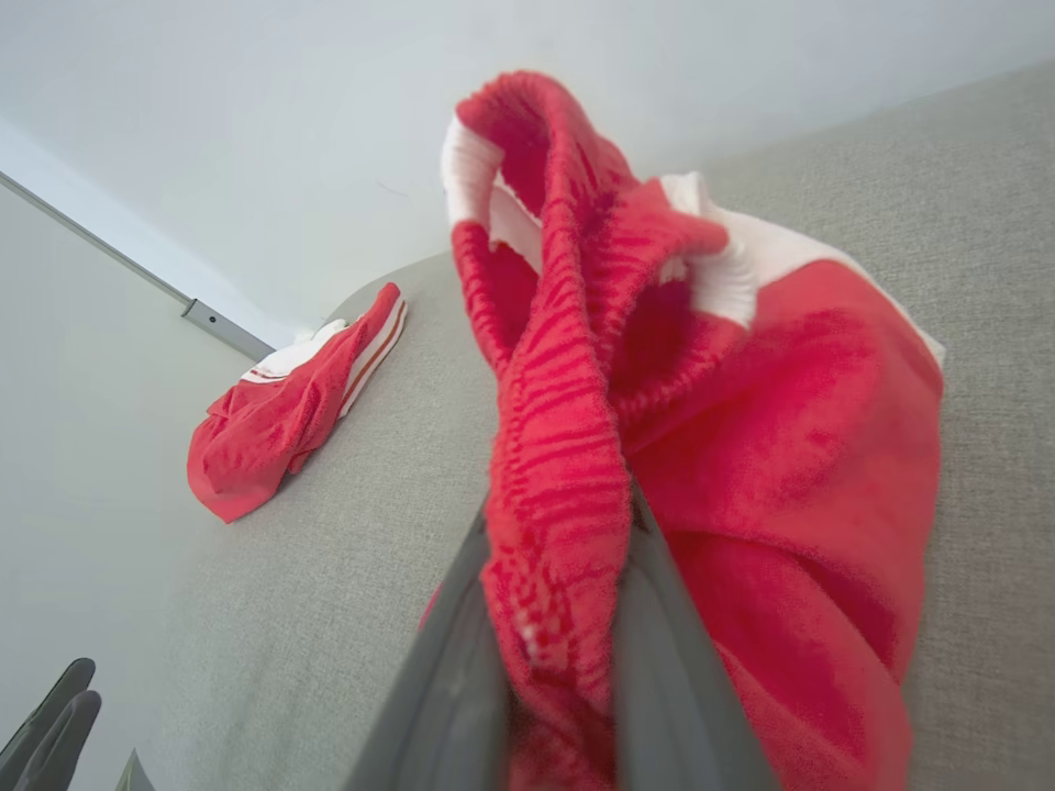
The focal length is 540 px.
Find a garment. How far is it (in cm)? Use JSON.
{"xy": [268, 424], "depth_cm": 38.4}
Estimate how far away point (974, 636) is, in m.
0.13
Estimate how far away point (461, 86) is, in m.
0.50
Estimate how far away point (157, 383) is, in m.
0.94
